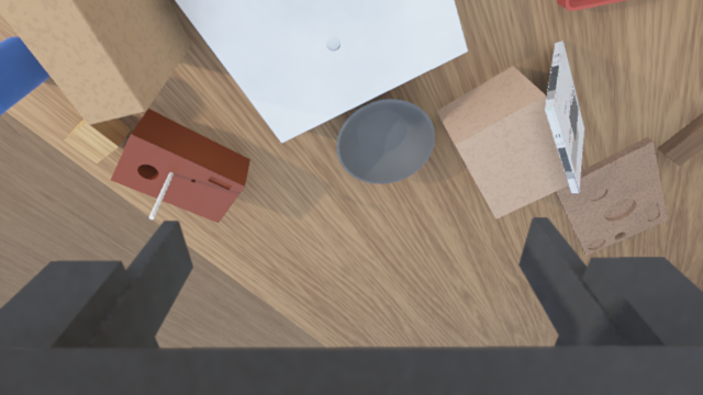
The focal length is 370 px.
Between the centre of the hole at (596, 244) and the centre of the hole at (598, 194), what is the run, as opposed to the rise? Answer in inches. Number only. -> 4.9
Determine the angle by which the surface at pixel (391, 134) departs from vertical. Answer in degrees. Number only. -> 90
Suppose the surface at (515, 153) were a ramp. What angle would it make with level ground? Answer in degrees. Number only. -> 0
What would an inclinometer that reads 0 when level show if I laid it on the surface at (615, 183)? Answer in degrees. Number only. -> 0
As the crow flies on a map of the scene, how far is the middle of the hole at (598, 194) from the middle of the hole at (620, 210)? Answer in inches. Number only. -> 2.5
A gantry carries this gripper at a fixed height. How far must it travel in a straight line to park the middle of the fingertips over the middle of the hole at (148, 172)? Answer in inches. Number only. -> 9.7
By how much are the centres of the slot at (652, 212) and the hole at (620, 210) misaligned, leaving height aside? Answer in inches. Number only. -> 2.3
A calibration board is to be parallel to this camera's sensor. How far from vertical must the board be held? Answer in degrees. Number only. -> 49
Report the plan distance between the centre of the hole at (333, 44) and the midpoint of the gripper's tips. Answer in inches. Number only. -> 1.5
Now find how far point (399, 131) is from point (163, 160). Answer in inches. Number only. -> 10.3
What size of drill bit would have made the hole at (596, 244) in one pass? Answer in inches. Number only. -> 1.1
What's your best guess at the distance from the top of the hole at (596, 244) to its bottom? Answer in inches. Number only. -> 0.2
